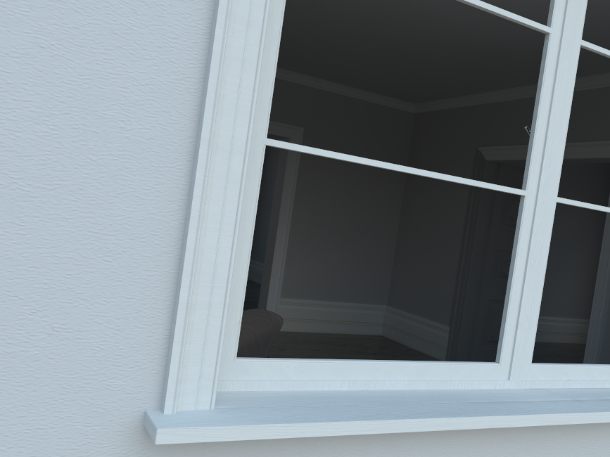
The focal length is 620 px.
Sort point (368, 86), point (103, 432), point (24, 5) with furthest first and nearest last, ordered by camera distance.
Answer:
point (368, 86)
point (103, 432)
point (24, 5)

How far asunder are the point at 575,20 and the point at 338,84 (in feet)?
15.5

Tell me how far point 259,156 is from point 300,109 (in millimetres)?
5116

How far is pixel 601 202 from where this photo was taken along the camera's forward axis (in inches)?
350

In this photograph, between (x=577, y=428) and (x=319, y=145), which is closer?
(x=577, y=428)

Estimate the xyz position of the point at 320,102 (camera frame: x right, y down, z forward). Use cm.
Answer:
(17, -137, 678)

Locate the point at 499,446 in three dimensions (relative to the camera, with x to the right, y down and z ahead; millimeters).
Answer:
(623, 701, 1970)

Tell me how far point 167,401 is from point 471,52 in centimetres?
424

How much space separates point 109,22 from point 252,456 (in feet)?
3.56

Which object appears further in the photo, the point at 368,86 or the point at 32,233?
the point at 368,86

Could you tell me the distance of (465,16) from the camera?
4.15 metres

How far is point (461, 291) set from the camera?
6214 mm

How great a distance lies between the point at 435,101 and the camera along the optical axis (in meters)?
6.89

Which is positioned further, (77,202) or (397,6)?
(397,6)

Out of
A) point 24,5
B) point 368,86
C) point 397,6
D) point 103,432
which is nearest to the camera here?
point 24,5

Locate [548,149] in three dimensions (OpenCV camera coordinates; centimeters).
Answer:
(84, -27, 214)

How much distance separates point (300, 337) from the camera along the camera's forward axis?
6564 mm

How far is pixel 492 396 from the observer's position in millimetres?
2016

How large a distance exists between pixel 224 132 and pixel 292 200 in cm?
521

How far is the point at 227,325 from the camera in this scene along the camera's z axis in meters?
1.68

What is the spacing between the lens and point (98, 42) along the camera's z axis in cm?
135

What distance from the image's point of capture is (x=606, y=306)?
4.73 meters

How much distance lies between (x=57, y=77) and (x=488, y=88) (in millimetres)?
5286
